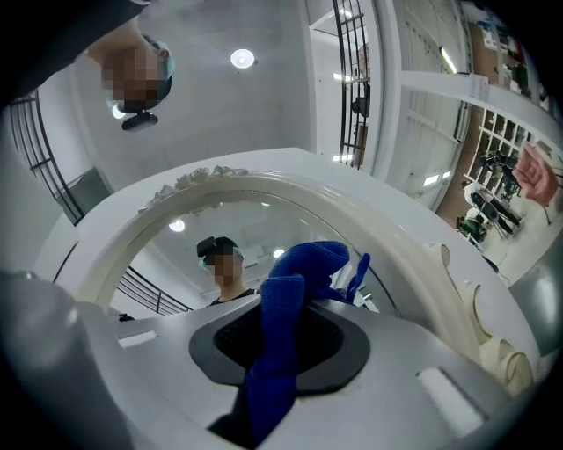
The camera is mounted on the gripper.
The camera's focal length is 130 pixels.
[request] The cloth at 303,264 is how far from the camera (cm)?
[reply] about 10 centimeters
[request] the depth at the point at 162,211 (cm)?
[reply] about 27 centimeters
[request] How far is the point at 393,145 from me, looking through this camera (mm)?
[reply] about 1440 millimeters
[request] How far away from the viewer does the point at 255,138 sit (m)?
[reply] about 3.20 meters
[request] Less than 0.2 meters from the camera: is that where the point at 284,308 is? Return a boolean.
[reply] true
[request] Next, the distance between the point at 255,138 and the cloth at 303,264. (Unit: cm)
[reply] about 403 centimeters
